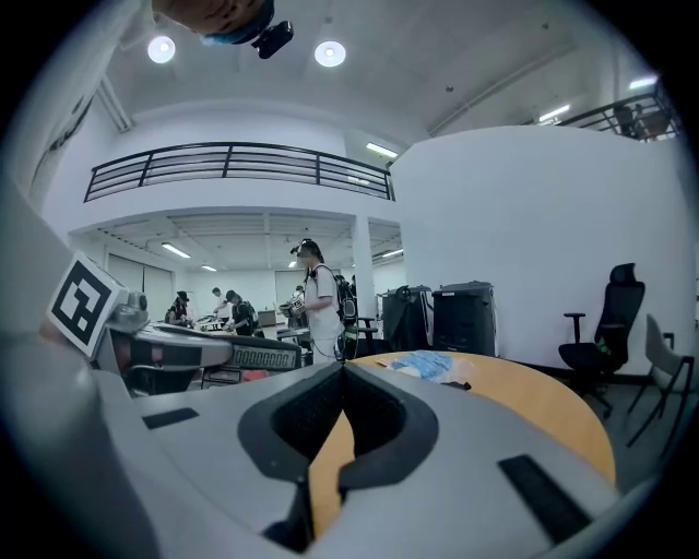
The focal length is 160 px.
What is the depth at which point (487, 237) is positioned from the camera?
5.085 feet

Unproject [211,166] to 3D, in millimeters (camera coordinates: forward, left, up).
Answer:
(1773, 2059, 1714)

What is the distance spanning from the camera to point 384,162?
4.877 metres

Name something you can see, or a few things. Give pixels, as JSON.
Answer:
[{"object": "calculator", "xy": [246, 355]}]

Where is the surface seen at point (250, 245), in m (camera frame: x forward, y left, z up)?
(3.558, 2.303, 0.820)

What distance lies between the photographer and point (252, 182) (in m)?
1.881

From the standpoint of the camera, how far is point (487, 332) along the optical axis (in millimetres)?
1182

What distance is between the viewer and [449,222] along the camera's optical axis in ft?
6.546

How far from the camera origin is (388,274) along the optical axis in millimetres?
6403

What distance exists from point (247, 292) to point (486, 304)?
228.39 inches

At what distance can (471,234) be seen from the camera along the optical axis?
1734 mm

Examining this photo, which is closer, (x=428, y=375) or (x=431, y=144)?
(x=428, y=375)

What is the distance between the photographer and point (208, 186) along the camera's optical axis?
1.619 m

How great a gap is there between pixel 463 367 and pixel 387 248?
5038mm

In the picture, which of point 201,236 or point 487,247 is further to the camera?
point 201,236

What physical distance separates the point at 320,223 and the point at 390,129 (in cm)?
323.5

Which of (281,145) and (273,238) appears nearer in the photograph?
(281,145)

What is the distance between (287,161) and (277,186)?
69.6 cm
